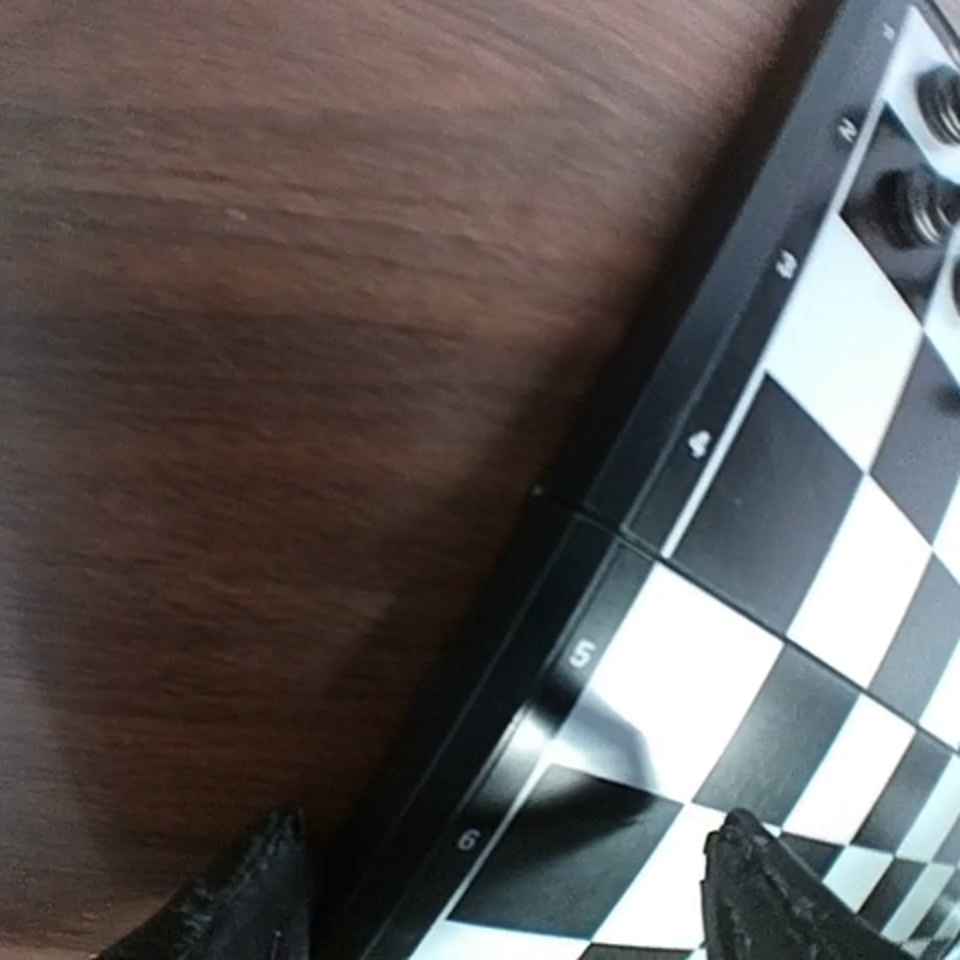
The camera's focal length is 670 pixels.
Query: right of the claw: the board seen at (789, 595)? True or false?
Result: True
Query: wrist cam: the board above or below the jaws' center line, how far
Result: Up by 2.8 cm
